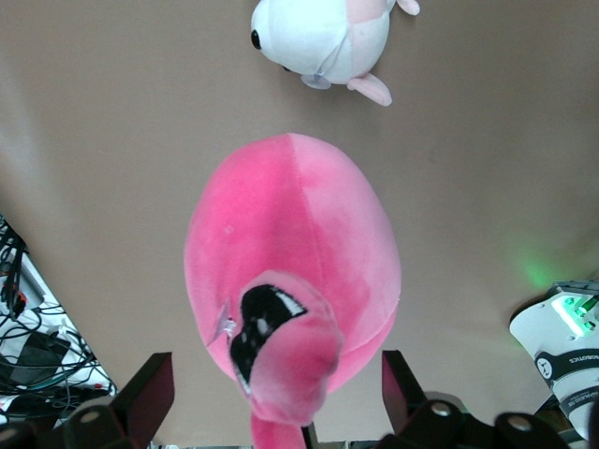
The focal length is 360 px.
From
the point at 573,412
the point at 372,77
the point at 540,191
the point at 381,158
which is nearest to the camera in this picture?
the point at 372,77

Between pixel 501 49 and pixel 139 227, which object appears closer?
pixel 501 49

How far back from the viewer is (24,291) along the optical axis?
67.5cm

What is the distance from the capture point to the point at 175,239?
0.608m

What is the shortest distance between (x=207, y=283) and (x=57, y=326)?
753 mm

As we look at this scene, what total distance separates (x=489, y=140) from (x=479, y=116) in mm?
42

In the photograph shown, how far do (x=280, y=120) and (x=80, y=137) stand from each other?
275mm

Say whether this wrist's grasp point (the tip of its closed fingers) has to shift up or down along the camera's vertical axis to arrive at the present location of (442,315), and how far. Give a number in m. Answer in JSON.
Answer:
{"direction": "down", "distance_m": 0.129}

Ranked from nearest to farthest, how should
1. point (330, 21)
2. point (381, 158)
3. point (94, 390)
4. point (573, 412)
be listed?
point (330, 21), point (381, 158), point (573, 412), point (94, 390)

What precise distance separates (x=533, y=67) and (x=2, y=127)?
698mm

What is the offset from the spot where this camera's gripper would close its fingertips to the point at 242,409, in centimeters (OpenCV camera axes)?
(-15.2, 44.6, 82.9)

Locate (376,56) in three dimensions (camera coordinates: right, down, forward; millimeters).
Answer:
(63, -143, 303)

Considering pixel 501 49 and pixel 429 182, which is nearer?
pixel 501 49

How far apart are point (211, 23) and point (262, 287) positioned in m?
0.368

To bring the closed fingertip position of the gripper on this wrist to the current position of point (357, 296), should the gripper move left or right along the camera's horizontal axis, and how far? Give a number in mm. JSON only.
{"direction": "right", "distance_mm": 41}

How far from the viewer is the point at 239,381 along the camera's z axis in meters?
0.159

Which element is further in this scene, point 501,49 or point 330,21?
point 501,49

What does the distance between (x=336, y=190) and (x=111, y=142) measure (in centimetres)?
41.6

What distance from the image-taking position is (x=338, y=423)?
1.062 metres

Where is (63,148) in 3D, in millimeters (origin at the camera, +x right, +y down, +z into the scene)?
(-333, -109, 501)

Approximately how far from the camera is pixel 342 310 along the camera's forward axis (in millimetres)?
192

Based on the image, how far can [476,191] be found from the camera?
0.563 meters

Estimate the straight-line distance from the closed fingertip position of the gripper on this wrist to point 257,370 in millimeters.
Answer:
20

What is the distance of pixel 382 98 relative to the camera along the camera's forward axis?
12.77 inches

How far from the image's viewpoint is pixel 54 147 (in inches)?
19.68

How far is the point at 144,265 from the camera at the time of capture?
0.645 m

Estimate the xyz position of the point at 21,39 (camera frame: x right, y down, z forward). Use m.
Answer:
(-0.324, -0.216, 0.416)
